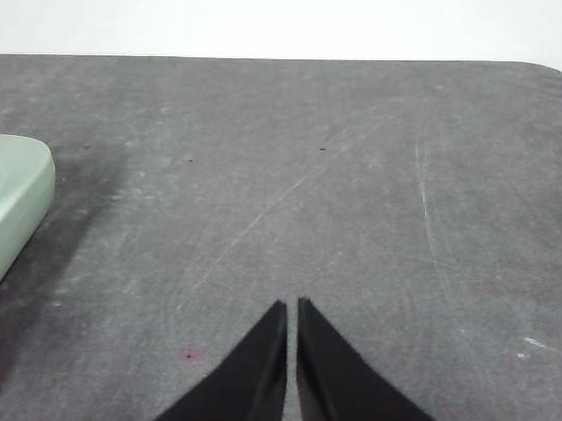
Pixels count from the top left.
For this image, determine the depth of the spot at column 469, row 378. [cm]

Around 24.2 centimeters

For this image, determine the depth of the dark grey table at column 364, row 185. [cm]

Around 39.7 centimeters

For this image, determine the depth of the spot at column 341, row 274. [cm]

Around 30.5 centimeters

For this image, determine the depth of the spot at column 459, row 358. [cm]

Around 25.2 centimeters

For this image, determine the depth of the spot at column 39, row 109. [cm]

Around 50.8 centimeters

